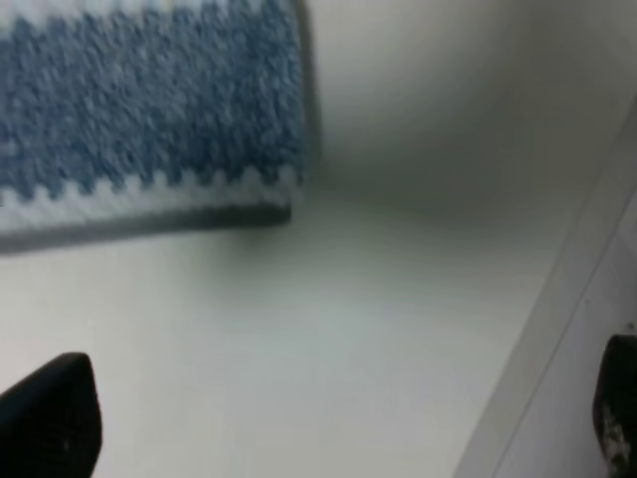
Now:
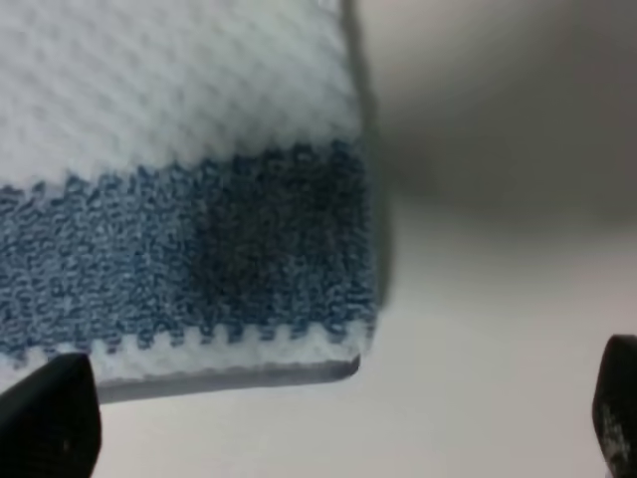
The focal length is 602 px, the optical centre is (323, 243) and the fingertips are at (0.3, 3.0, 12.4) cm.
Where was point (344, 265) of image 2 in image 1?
[275, 111]
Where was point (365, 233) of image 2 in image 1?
[294, 85]
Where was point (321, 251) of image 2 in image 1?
[255, 98]
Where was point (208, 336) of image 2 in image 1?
[148, 182]
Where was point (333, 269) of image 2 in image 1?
[266, 115]
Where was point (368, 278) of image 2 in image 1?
[297, 127]
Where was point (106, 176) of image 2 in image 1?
[53, 20]
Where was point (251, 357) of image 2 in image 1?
[189, 200]
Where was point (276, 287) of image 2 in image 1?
[213, 136]
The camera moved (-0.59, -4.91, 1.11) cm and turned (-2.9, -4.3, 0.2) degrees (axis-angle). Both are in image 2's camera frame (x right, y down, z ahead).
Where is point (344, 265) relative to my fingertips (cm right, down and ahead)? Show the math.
Same point in image 1: (275, 111)
Lens distortion: small
With the camera's turn undone = (275, 111) rotated by (2.9, 4.3, -0.2) degrees = (319, 79)
Disparity in y = 79 - 265 = -186 px
Pixels from centre = 79 - 243 = -164 px
Depth = (focal length * move down - pixels from centre * move ahead) / disparity = (602 * (-4.91) - (-164) * 1.11) / (-186) = (-2955.82 - (-182.04)) / (-186) = -2773.78 / (-186) = 14.9 cm
Right of the camera = (x - centre x) * depth / focal length = (344 - 323) * 14.9 / 602 = 0.5 cm
Down from the camera = (y - centre y) * depth / focal length = (265 - 243) * 14.9 / 602 = 0.5 cm
From the fingertips = (right, down, depth) - fingertips = (0.5, 0.5, 14.9) - (0.3, 3.0, 12.4) = (0.2, -2.5, 2.5) cm
If I closed now, would that point be between the fingertips? no
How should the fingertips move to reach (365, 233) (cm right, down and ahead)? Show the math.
Same point in image 1: (294, 85)
Lens distortion: small
With the camera's turn undone = (294, 85) rotated by (2.9, 4.3, -0.2) degrees = (339, 52)
Disparity in y = 52 - 233 = -181 px
Pixels from centre = 52 - 243 = -191 px
Depth = (focal length * move down - pixels from centre * move ahead) / disparity = (602 * (-4.91) - (-191) * 1.11) / (-181) = (-2955.82 - (-212.01)) / (-181) = -2743.81 / (-181) = 15.2 cm
Right of the camera = (x - centre x) * depth / focal length = (365 - 323) * 15.2 / 602 = 1.1 cm
Down from the camera = (y - centre y) * depth / focal length = (233 - 243) * 15.2 / 602 = -0.3 cm
From the fingertips = (right, down, depth) - fingertips = (1.1, -0.3, 15.2) - (0.3, 3.0, 12.4) = (0.8, -3.3, 2.8) cm
If I closed now, would that point be between the fingertips? no
